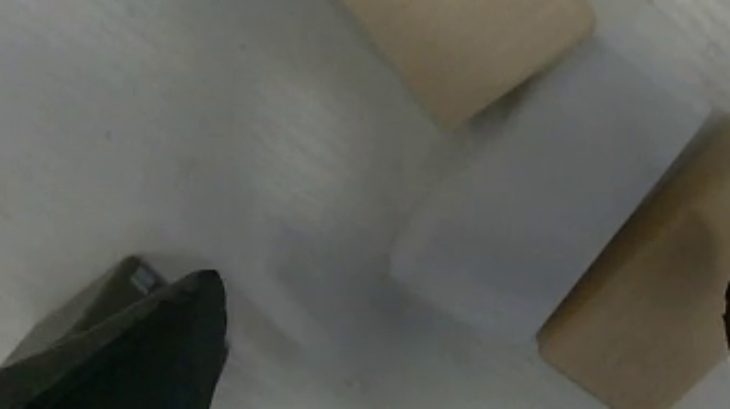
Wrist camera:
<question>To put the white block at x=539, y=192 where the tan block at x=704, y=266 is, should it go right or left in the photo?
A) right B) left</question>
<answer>A</answer>
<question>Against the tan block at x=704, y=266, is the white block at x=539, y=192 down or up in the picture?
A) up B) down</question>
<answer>A</answer>
